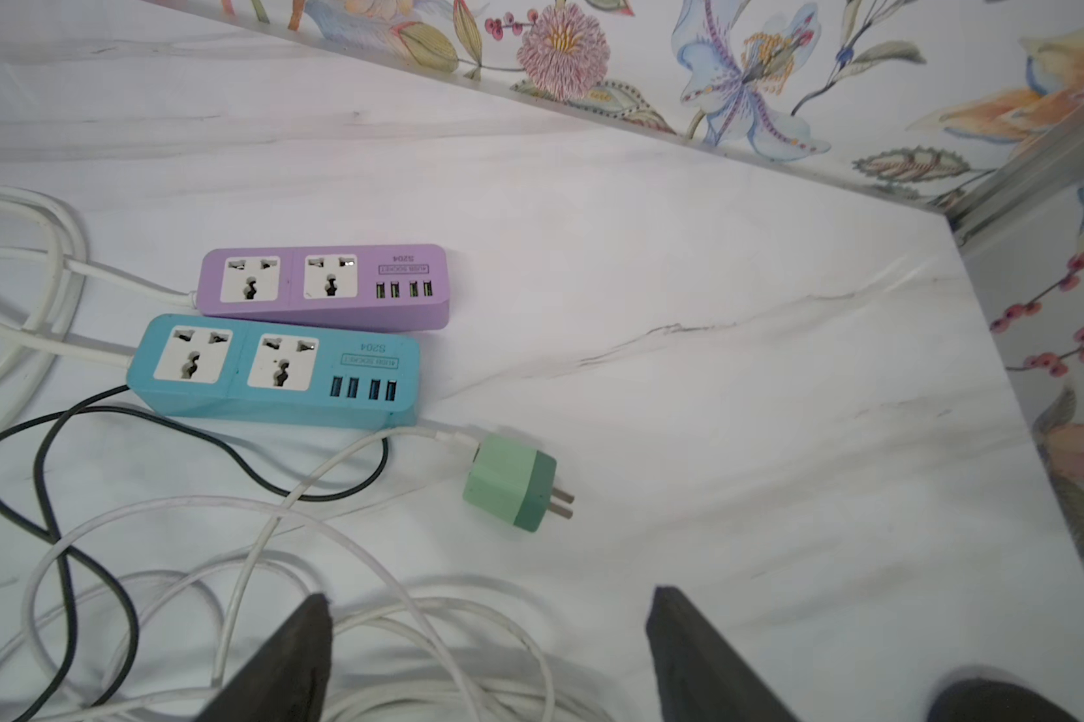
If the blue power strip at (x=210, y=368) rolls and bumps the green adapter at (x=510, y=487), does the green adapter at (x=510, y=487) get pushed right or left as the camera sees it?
Right

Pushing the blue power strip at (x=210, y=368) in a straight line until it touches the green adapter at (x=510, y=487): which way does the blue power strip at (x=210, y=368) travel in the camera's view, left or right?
Right

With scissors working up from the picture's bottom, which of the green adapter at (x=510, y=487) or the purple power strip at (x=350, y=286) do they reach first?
The green adapter

